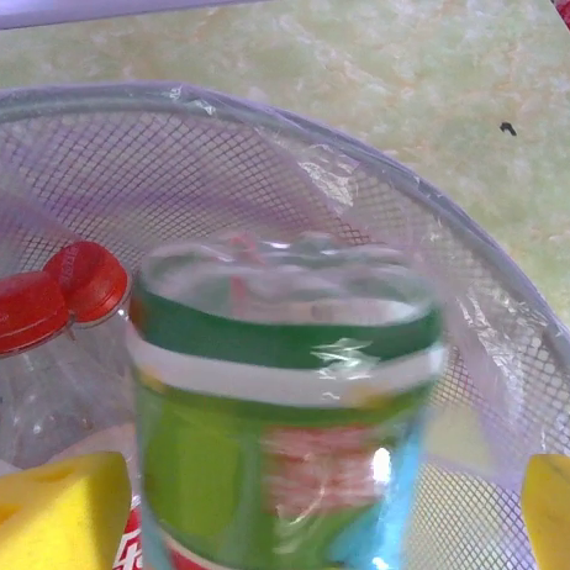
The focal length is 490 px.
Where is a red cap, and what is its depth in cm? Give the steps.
Location: (11, 313)
Edges: (0, 280), (26, 345)
Span in pixels = √((26 − 0)² + (345 − 280)²) = 70 px
Actual span ≈ 2.4 cm
Distance from the camera = focal length × actual span / span in pixels = 490 × 2.4 / 70 = 16.8 cm
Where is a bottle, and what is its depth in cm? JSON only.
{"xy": [93, 278], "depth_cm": 18.1}
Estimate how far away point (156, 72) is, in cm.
47.1
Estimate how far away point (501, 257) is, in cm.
15.1
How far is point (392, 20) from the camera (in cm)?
57.4
